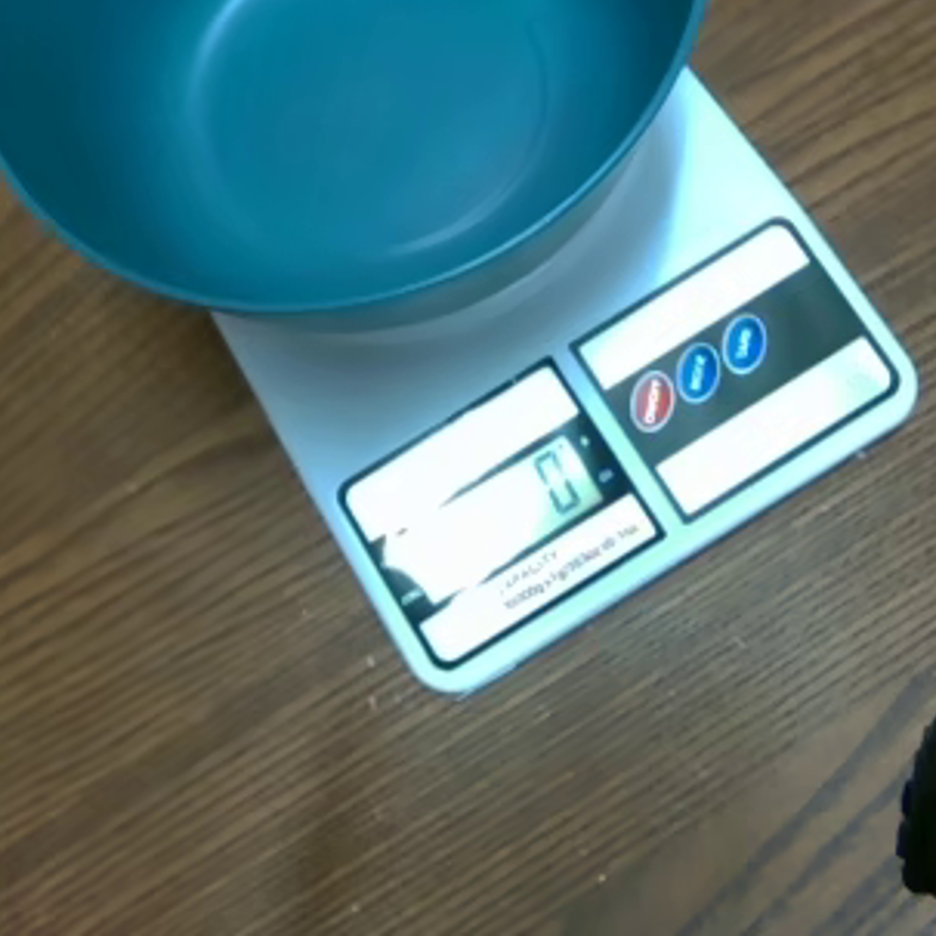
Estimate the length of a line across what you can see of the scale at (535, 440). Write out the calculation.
Physical size ≈ 15.1 cm
Opposite edges: (325, 515), (820, 235)
Size in pixels = √((820 − 325)² + (515 − 235)²) = 569 px
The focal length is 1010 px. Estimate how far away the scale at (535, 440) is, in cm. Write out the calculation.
Distance from the camera = focal length × physical size ÷ size in pixels = 1010 × 15.1 ÷ 569 = 26.8 cm
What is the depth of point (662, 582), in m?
0.268
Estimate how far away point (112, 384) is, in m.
0.308
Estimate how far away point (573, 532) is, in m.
0.259
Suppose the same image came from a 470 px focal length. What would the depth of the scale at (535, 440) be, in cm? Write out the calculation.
Distance from the camera = focal length × physical size ÷ size in pixels = 470 × 15.1 ÷ 569 = 12.5 cm
